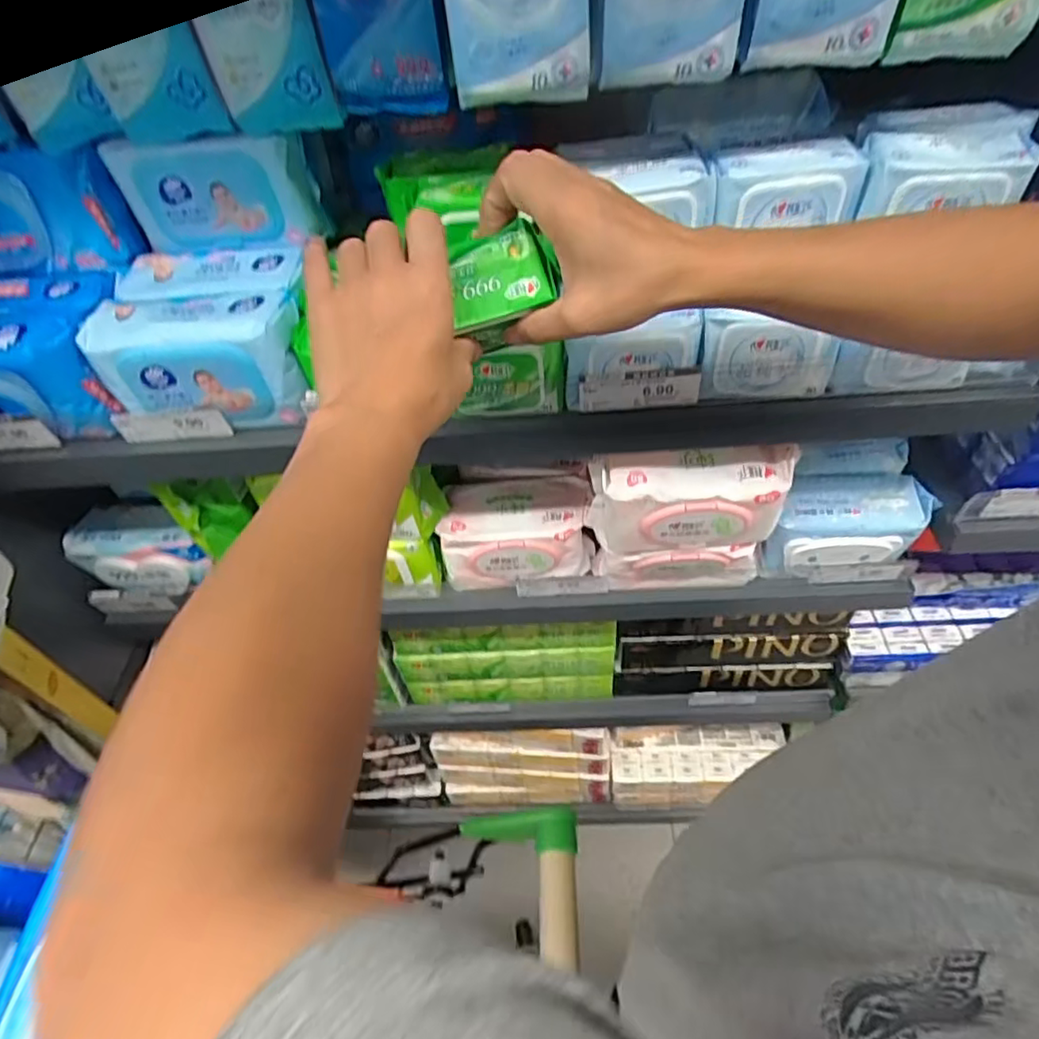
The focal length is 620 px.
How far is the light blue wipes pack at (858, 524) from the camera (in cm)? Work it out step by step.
Edges: (774, 528), (931, 521)
Physical size ~ 17.8 cm
Apparent size = sqrt((931 - 774)**2 + (528 - 521)**2) = 157 px
Depth = focal length * physical size / apparent size = 620 * 17.8 / 157 = 70.3 cm
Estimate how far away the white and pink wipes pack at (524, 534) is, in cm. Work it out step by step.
Edges: (439, 544), (592, 544)
Physical size ~ 18.4 cm
Apparent size = 592 - 439 = 153 px
Depth = focal length * physical size / apparent size = 620 * 18.4 / 153 = 74.6 cm
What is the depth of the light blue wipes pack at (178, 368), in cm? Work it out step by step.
Edges: (76, 340), (294, 328)
Physical size ~ 19.2 cm
Apparent size = sqrt((294 - 76)**2 + (340 - 328)**2) = 218 px
Depth = focal length * physical size / apparent size = 620 * 19.2 / 218 = 54.6 cm
